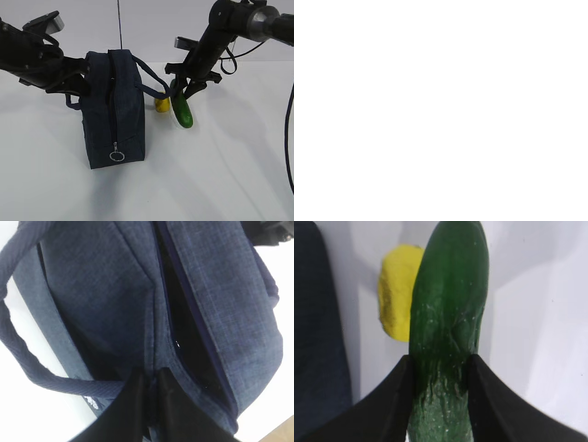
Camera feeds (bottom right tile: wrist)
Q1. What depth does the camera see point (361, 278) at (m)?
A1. Approximately 0.200 meters.

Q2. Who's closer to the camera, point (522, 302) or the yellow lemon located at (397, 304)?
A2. The closer one is the yellow lemon located at (397, 304).

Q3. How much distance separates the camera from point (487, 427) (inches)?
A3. That's 3.0 inches.

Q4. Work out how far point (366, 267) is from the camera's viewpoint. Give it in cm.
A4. It's about 19.6 centimeters away.

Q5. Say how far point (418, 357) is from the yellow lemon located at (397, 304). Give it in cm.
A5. Straight line: 5.0 centimeters.

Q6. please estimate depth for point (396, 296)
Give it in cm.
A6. 14.2 centimeters, roughly.

